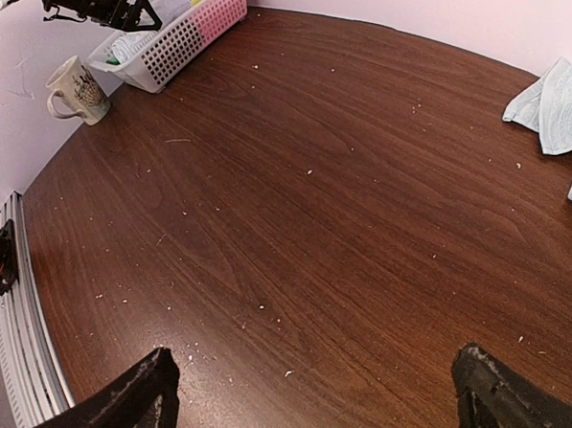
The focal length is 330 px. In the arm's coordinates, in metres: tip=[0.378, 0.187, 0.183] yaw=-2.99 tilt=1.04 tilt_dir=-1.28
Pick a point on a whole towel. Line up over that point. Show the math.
Whole towel: at (560, 107)
Where the gripper would land: (367, 383)
Offset right in the picture: about 0.250 m
Offset up in the picture: about 0.227 m
Picture right, in the arm's axes = (cos(yaw), sin(yaw)) = (cos(-2.99), sin(-2.99)) = (-0.989, -0.151)
Picture up, in the arm's axes = (-sin(yaw), cos(yaw)) = (0.151, -0.989)
Move = offset right * picture right + offset up * picture up = 0.250 * (-0.989, -0.151) + 0.227 * (0.151, -0.989) = (-0.213, -0.262) m
Target = tip + move = (0.378, 0.187) + (-0.213, -0.262) = (0.165, -0.075) m
Length of the move = sqrt((-0.213)^2 + (-0.262)^2) = 0.338 m
Lined up before moving (within 0.02 m)? 0.338 >= 0.02, so no
